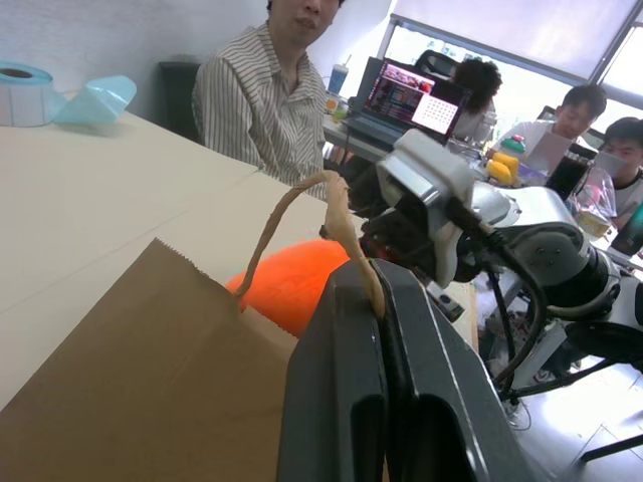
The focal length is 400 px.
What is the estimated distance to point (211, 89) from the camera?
32.67 inches

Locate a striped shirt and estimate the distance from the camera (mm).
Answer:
(263, 94), 889 mm

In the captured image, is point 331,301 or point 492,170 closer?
point 331,301

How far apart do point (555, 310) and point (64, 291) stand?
16.67 inches

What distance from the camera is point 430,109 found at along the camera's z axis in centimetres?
120.9

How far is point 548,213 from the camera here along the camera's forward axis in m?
0.287

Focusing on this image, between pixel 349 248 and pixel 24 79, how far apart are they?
0.712 metres

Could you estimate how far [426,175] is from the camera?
190 millimetres

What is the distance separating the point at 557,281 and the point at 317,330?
1.009 ft

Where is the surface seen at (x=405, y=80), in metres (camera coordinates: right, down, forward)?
(0.261, -0.499, 1.219)

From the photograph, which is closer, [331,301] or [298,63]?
[331,301]

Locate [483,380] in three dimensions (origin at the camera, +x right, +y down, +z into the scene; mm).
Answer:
(25, 21, 61)

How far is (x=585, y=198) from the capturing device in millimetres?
1086

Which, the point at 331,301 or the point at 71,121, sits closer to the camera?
the point at 331,301

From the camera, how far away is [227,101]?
2.746ft

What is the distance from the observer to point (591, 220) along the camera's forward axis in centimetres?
102.0

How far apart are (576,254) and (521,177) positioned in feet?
3.348

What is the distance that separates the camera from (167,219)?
48.8cm
